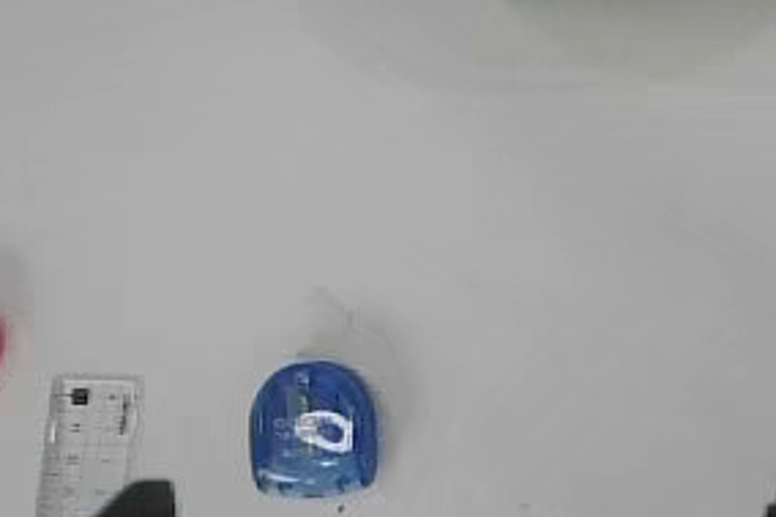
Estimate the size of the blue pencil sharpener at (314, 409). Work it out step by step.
Physical span ≈ 4.0 cm
Edges: (314, 362), (314, 496)
Span in pixels = 496 - 362 = 134 px
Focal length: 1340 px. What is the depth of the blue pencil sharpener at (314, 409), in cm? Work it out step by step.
Depth = focal length · physical span / span in pixels = 1340 · 4.0 / 134 = 40.0 cm
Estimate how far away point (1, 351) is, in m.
0.438
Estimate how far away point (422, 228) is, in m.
0.419
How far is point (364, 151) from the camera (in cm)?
42.4
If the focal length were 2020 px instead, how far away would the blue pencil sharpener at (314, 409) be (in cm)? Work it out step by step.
Depth = focal length · physical span / span in pixels = 2020 · 4.0 / 134 = 60.3 cm
